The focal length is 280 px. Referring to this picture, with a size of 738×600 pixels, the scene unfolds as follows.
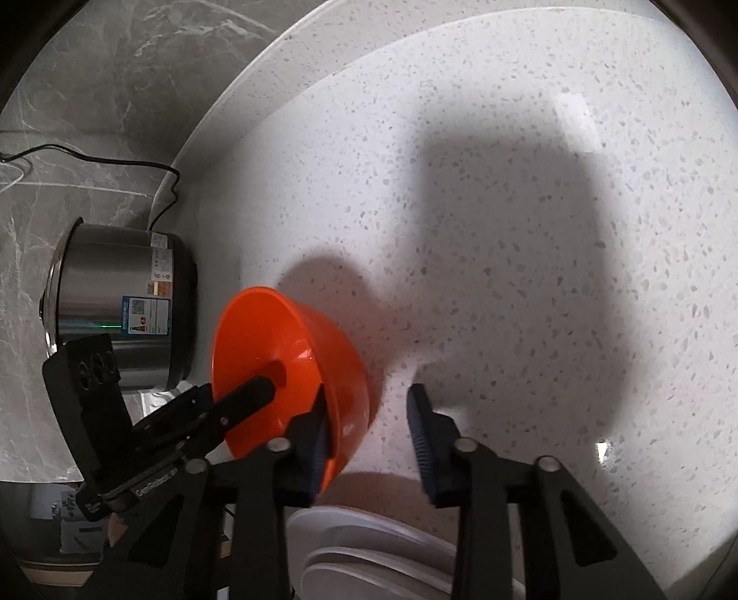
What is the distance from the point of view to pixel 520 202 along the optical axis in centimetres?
9.6

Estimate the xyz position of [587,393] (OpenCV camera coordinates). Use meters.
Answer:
(0.082, 0.028, 0.080)

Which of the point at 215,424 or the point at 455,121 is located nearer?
the point at 455,121

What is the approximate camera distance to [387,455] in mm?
135

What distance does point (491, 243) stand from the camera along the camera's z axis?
0.104m

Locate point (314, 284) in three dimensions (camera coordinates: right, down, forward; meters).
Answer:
(-0.033, -0.021, 0.168)

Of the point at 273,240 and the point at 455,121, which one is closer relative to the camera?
the point at 455,121

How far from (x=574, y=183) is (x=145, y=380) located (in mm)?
425

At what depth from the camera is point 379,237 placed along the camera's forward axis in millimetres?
139

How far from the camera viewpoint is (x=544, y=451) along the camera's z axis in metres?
0.088

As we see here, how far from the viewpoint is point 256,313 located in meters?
0.151

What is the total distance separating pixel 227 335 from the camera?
15.4 centimetres

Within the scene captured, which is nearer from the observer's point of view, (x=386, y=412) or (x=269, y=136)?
(x=386, y=412)

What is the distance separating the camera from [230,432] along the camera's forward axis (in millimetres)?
150

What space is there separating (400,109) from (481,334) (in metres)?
0.130

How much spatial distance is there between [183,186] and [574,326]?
0.530m

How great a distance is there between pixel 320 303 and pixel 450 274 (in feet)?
0.264

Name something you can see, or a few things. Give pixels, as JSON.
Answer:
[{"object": "steel rice cooker", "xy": [124, 305]}]
